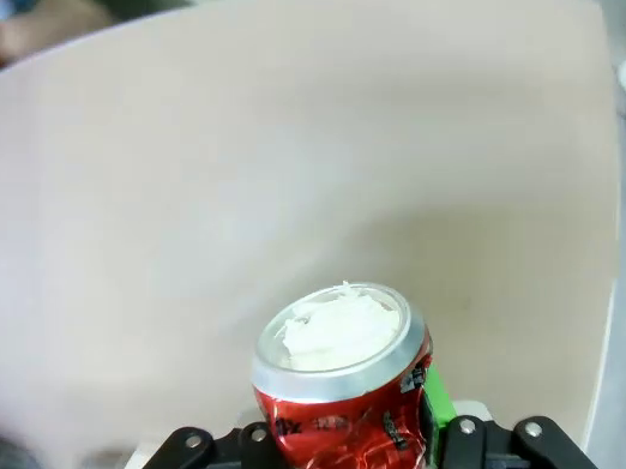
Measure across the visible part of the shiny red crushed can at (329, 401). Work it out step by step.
True size ≈ 4.3 cm
Edge pixels: (258, 400), (419, 404)
Size in pixels = √((419 - 258)² + (404 - 400)²) = 161 px
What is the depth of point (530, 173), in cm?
22.3
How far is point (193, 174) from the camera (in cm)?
23.2
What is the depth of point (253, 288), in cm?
24.7
